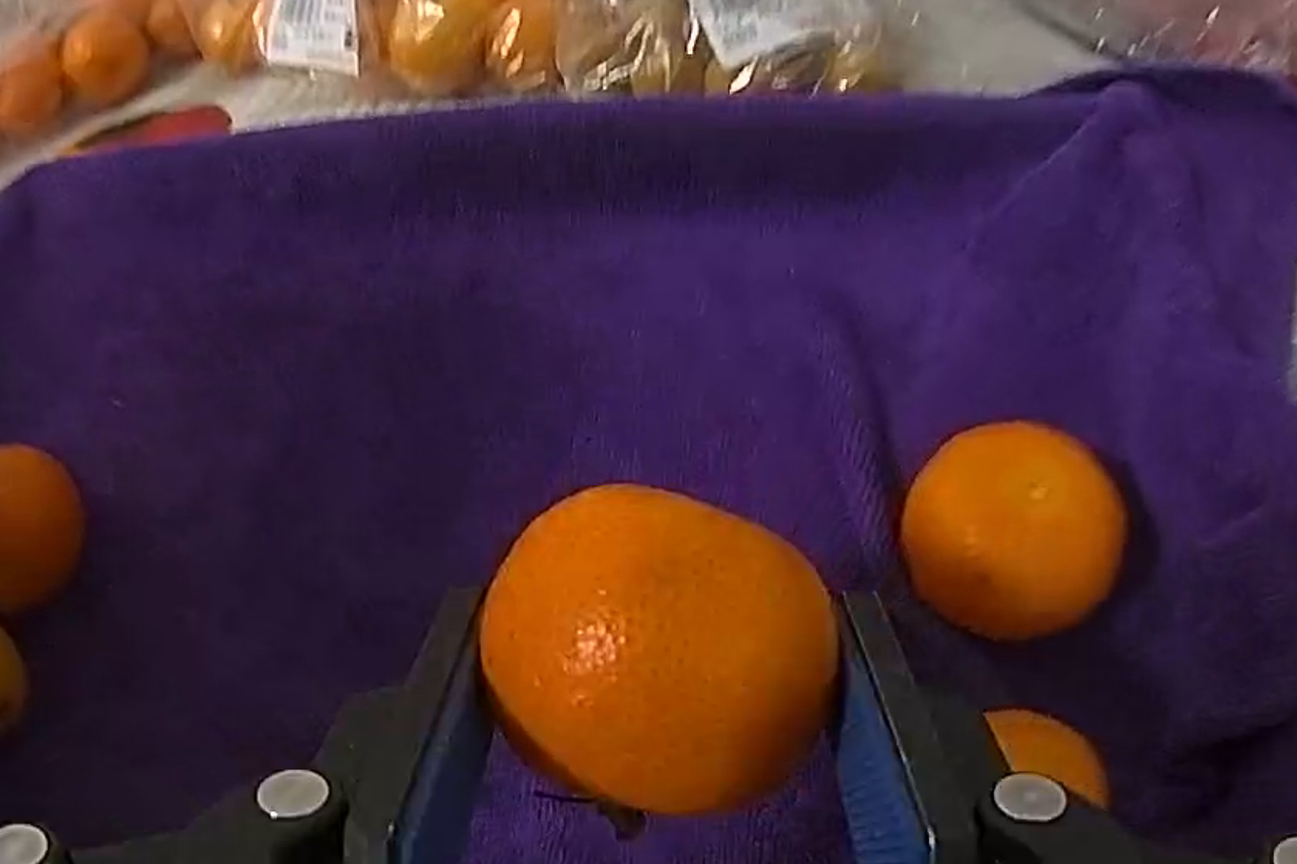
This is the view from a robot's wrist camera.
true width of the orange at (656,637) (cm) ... 4.1
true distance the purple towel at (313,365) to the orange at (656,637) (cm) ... 16.2
